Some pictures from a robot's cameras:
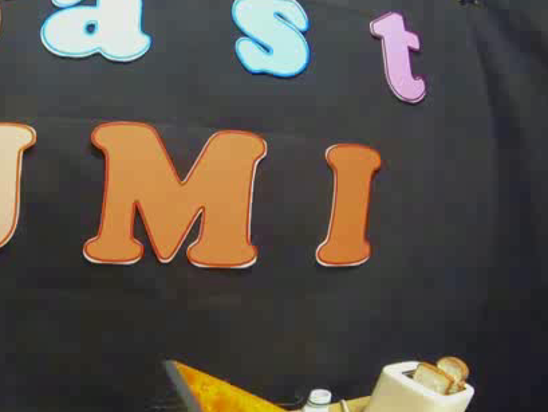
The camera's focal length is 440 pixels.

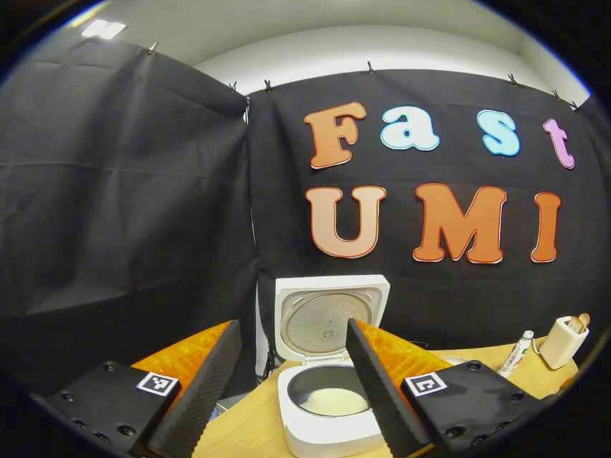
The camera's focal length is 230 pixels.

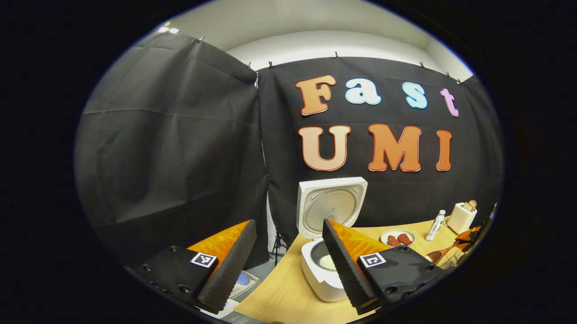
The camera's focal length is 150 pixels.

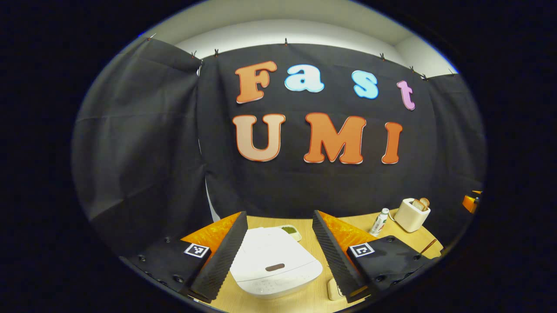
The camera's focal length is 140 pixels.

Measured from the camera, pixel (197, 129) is 79.9 cm away.
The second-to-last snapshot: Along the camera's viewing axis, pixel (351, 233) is 10.5 cm out.
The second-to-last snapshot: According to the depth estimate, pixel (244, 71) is 81.6 cm from the camera.
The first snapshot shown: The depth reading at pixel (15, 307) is 68.9 cm.
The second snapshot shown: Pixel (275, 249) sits 100.8 cm from the camera.
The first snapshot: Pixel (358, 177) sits 97.9 cm from the camera.
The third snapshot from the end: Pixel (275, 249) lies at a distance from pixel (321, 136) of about 59.1 cm.
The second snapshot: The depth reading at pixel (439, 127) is 66.9 cm.
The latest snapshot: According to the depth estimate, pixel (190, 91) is 68.0 cm from the camera.
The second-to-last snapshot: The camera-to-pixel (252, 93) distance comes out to 90.4 cm.
